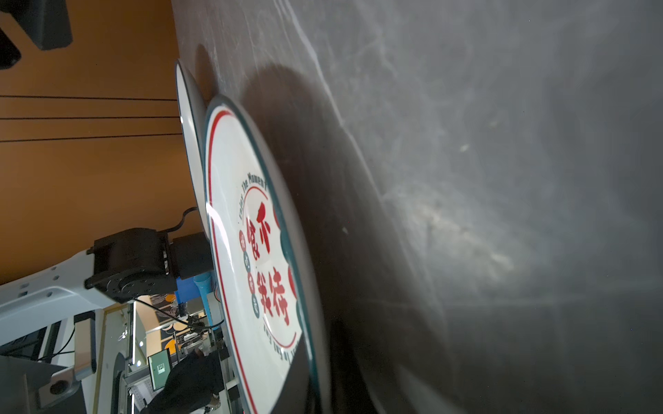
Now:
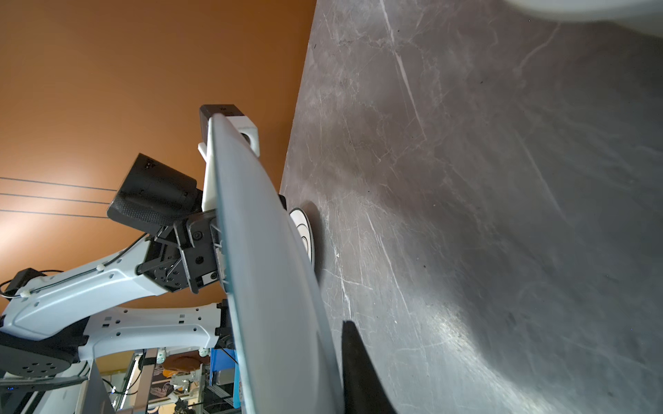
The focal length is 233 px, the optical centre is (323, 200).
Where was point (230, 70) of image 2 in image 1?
out of view
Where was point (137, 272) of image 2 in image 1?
moved
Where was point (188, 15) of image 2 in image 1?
out of view
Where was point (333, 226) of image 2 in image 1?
[221, 62]
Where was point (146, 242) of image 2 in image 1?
moved
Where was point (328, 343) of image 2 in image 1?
moved
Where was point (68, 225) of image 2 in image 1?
out of view
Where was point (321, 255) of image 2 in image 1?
hidden
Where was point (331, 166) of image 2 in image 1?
out of view
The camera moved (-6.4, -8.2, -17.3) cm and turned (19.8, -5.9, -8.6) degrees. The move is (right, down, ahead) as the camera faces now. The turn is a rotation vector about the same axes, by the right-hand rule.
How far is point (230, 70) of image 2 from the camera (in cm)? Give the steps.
Same point in image 1: out of view, so can't triangulate
Depth: about 60.6 cm
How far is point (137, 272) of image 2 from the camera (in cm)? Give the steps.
Same point in image 1: it moved, so can't triangulate
Depth: about 28.5 cm
